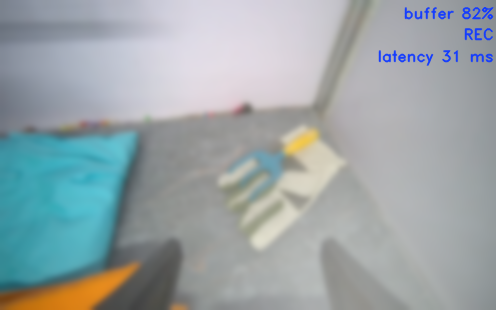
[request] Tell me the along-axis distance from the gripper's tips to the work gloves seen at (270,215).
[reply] 0.148 m
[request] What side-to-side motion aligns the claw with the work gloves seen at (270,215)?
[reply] 0.037 m right
